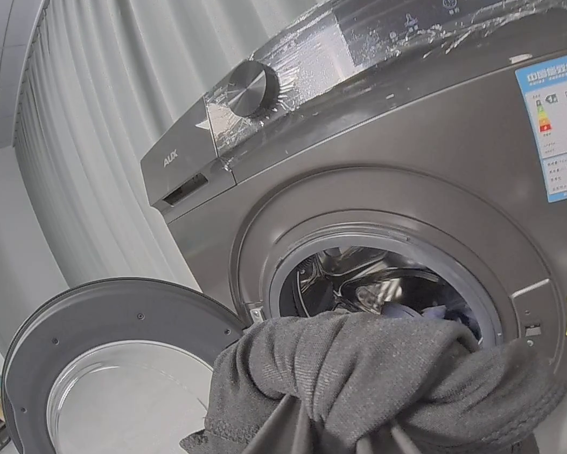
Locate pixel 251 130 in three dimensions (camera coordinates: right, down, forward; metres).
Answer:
(-0.037, -0.105, 0.303)

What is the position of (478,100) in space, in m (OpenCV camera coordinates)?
(0.151, -0.104, 0.179)

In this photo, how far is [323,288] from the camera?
702 millimetres

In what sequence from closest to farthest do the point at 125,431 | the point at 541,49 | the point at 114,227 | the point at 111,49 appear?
1. the point at 541,49
2. the point at 125,431
3. the point at 111,49
4. the point at 114,227

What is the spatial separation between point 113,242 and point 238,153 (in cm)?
197.5

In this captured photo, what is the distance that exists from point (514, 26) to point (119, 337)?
54.8cm

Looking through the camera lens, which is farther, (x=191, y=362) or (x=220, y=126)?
(x=191, y=362)

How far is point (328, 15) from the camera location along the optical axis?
22.3cm

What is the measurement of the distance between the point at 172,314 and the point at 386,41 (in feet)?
1.367

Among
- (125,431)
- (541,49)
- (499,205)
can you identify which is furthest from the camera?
(125,431)

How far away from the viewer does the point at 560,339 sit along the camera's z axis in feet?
0.630

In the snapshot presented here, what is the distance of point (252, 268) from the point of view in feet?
1.374

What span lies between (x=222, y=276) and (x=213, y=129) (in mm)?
233

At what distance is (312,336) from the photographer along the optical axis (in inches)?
3.07

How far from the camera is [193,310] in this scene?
0.402 m

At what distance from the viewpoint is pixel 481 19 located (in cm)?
14.8

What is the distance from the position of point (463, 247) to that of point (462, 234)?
1.4cm

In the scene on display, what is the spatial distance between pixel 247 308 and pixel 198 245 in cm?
13.3

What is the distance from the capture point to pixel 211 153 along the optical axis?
349mm

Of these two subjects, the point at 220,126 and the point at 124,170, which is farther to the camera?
the point at 124,170

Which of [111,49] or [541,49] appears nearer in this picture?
[541,49]

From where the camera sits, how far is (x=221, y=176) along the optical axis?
14.29 inches

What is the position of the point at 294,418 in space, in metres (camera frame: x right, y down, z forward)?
(0.002, 0.055, 0.070)
